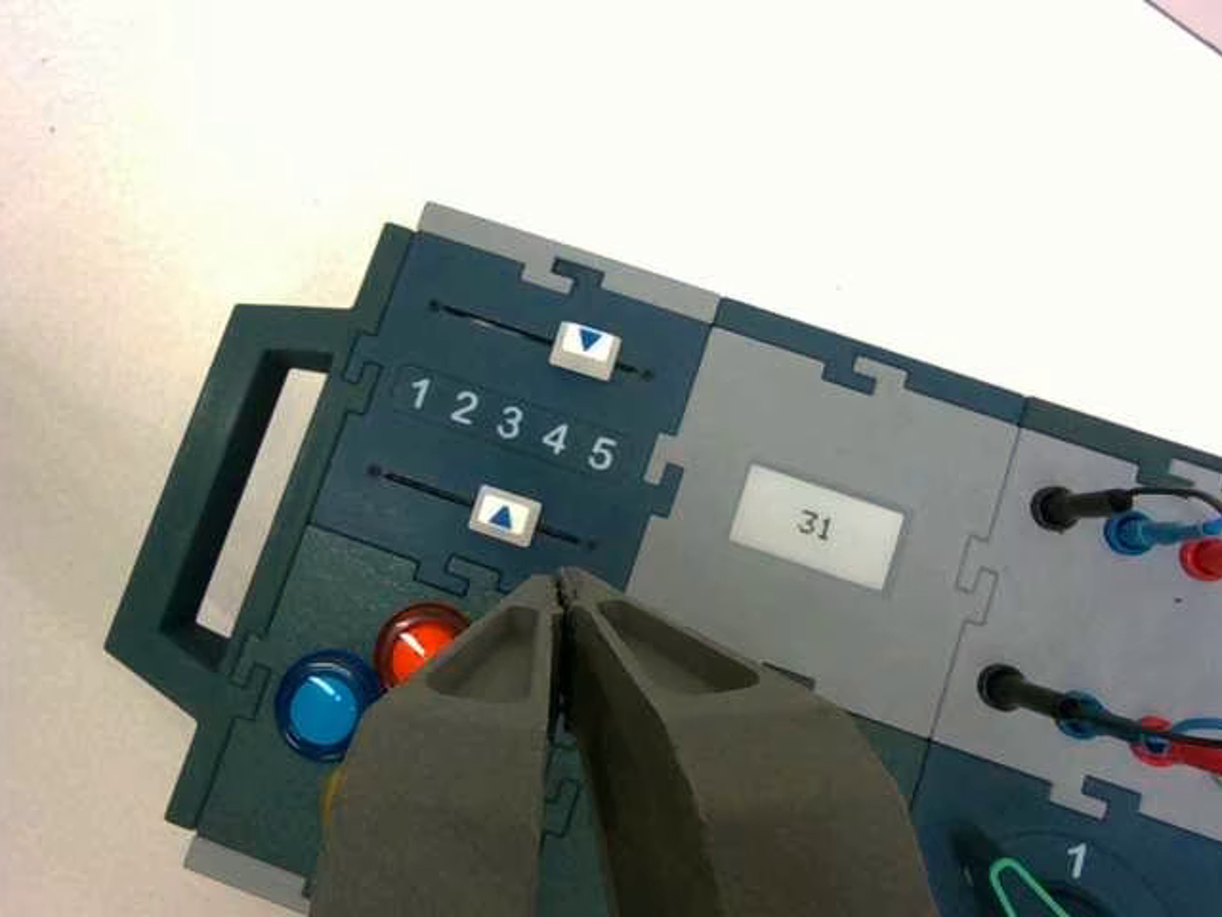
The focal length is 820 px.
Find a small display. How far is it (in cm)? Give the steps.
Location: (818, 522)
Opposite edges: (739, 502), (893, 553)
Size in pixels = √((893 − 739)² + (553 − 502)²) = 162 px
True size ≈ 4.8 cm
Depth = focal length × true size ÷ size in pixels = 820 × 4.8 ÷ 162 = 24.3 cm
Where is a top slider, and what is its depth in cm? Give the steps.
Location: (585, 342)
Opposite edges: (554, 340), (616, 361)
Size in pixels = √((616 − 554)² + (361 − 340)²) = 65 px
True size ≈ 1.9 cm
Depth = focal length × true size ÷ size in pixels = 820 × 1.9 ÷ 65 = 24.0 cm
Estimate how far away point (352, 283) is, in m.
0.347
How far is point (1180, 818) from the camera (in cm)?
23.2
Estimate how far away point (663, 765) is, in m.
0.080
